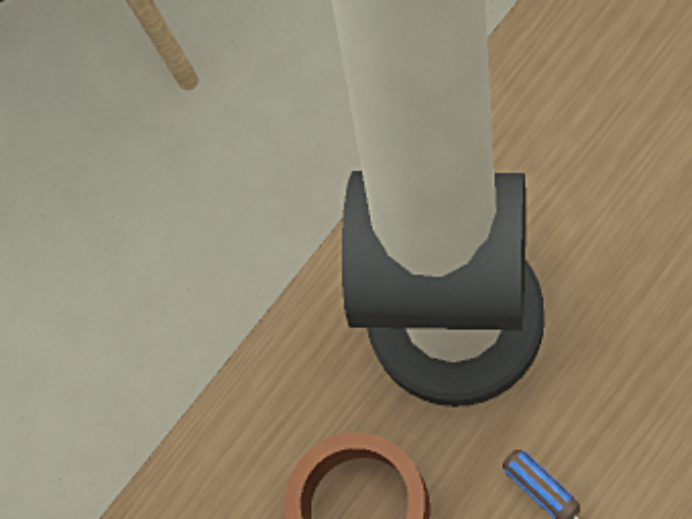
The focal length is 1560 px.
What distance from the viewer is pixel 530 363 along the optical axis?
112.6cm

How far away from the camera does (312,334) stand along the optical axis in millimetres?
1170

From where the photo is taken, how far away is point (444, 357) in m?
1.104

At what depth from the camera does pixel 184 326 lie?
2.067 m

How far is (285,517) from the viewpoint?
3.567ft
